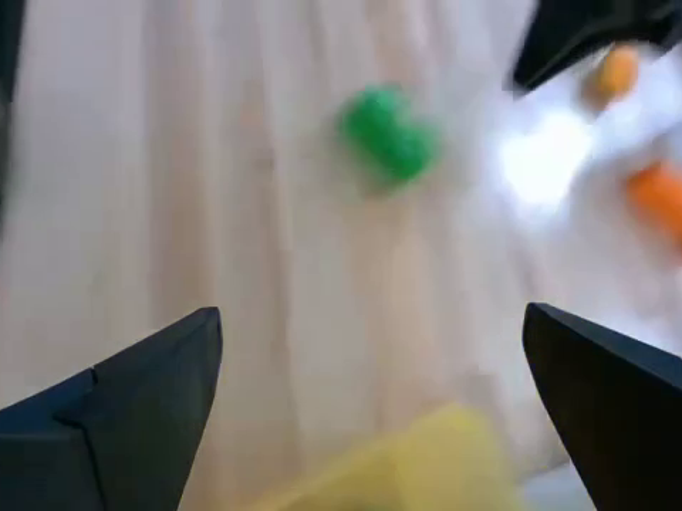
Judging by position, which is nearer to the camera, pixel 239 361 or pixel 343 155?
pixel 239 361

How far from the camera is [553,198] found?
380 millimetres

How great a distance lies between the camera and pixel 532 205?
0.37 metres

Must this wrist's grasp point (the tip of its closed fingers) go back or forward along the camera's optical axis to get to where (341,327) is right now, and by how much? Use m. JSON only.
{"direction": "forward", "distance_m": 0.158}

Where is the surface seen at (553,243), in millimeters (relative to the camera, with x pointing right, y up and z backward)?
(166, 9, -360)

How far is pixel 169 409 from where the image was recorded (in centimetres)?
7.9

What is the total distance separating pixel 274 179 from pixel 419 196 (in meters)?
0.10

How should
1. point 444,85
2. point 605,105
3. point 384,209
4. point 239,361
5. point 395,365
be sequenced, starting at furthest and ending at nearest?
point 605,105
point 444,85
point 384,209
point 395,365
point 239,361

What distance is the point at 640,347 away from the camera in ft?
0.27

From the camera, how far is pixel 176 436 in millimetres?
82

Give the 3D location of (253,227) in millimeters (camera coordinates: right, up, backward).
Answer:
(-50, 16, -268)

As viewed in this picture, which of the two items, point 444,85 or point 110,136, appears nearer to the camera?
point 110,136

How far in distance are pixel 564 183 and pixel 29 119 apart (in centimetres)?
38.7

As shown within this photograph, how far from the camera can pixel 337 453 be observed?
0.789ft

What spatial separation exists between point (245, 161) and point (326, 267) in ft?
0.27

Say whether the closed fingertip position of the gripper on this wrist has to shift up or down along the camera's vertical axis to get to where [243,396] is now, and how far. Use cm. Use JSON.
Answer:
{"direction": "down", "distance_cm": 5.3}

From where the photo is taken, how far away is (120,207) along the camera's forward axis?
0.794 feet

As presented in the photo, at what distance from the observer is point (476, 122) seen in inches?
14.79

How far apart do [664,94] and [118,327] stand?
601mm

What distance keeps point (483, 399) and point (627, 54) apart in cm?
40.3

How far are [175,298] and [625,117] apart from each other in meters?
0.47

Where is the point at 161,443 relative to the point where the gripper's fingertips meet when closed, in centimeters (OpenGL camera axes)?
(-4.0, -1.3, 3.3)

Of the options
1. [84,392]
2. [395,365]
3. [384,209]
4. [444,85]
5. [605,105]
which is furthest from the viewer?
[605,105]

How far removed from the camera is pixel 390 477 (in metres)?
0.25

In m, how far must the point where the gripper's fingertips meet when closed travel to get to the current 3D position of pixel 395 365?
0.17

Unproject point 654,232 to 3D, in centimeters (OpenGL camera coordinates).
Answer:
(28.6, 2.1, -41.8)

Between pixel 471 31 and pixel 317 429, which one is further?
pixel 471 31
